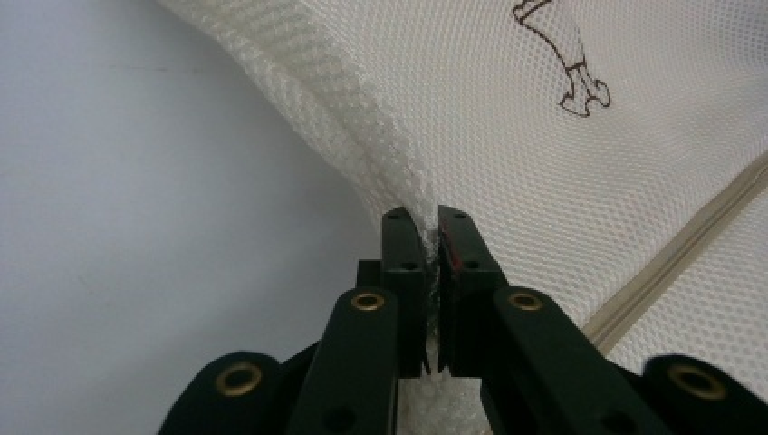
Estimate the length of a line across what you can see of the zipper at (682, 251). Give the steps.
True size ~ 1.4 cm
Edge pixels: (671, 241), (692, 261)
Apparent size = sqrt((692 - 671)**2 + (261 - 241)**2) = 29 px
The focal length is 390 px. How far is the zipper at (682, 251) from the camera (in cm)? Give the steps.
Depth = focal length * true size / apparent size = 390 * 1.4 / 29 = 18.8 cm
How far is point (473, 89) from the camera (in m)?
0.201
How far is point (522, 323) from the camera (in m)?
0.068
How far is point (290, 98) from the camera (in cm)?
14.0
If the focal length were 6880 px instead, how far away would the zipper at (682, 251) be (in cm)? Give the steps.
Depth = focal length * true size / apparent size = 6880 * 1.4 / 29 = 332.1 cm
